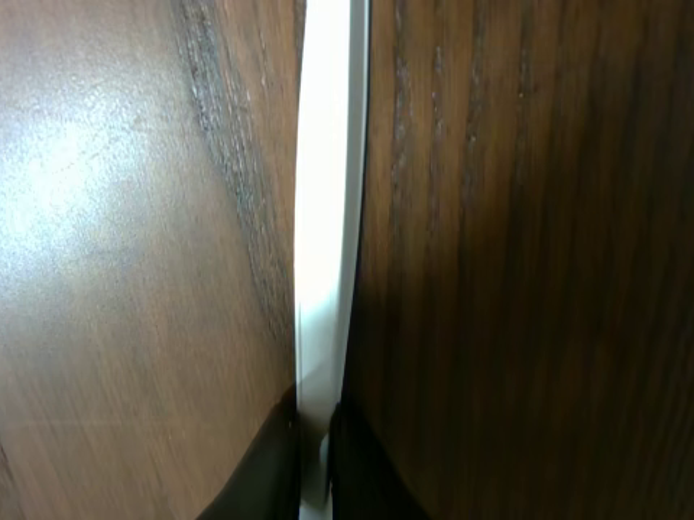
How far off is pixel x=112, y=145 from whoever took this picture? 68 millimetres.
How far from the camera would you say pixel x=430, y=165 is? 72 millimetres.
Pixel x=667, y=133 — depth? 73 millimetres.
Does the camera see pixel x=654, y=412 from a shorter distance than pixel x=499, y=51? (yes/no) No.
What's the distance to pixel x=540, y=107 from the camera position? 70 millimetres.
